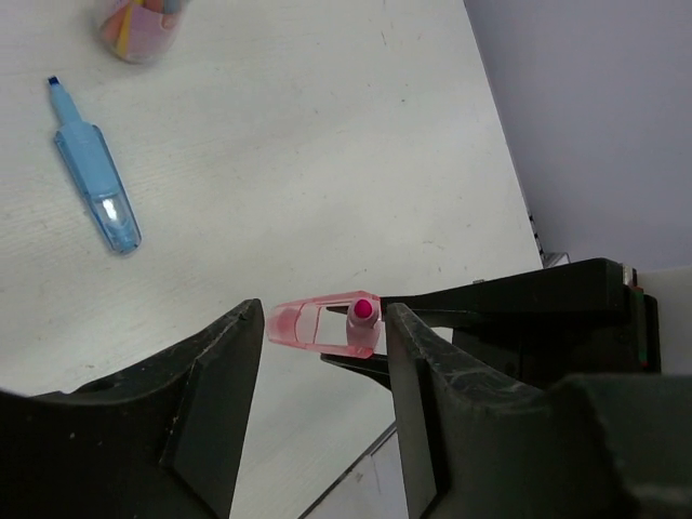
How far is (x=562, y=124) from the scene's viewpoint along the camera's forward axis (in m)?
0.60

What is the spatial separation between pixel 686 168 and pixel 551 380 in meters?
0.53

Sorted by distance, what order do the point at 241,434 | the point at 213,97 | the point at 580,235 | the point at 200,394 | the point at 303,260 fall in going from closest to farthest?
the point at 200,394 < the point at 241,434 < the point at 213,97 < the point at 303,260 < the point at 580,235

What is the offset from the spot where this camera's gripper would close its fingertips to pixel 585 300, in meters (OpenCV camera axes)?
(0.099, -0.003, 0.009)

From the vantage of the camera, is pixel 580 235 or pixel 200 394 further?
pixel 580 235

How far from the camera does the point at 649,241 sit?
1.954 ft

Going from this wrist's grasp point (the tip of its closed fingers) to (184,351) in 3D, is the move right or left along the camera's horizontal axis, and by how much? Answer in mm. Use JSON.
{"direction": "left", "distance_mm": 30}

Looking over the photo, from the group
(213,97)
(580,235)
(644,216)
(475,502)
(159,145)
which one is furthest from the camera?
(580,235)

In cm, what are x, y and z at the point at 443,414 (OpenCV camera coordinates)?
(1.7, 2.4, 6.7)

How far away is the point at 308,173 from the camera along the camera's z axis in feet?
1.28

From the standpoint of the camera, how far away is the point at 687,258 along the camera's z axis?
0.57 m

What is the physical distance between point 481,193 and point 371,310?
1.465 feet

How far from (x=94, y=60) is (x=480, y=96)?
0.47 metres

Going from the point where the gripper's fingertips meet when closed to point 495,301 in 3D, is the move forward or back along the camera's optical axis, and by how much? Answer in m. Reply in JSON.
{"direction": "forward", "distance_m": 0.032}

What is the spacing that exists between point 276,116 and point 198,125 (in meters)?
0.07

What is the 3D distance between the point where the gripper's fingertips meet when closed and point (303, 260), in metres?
0.23

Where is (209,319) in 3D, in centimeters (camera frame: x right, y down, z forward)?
(-9.8, 4.3, 32.4)

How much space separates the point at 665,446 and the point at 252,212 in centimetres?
33.9

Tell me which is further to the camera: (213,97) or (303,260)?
(303,260)

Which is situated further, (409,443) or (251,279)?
(251,279)

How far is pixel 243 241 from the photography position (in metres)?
0.34

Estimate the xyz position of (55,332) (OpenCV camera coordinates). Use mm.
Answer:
(-176, 43, 261)

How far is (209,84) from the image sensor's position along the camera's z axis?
1.096 feet

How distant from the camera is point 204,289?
322 millimetres

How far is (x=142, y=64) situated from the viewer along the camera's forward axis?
0.30 meters

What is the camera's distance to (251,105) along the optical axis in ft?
1.17

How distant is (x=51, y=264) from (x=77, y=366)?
66 mm
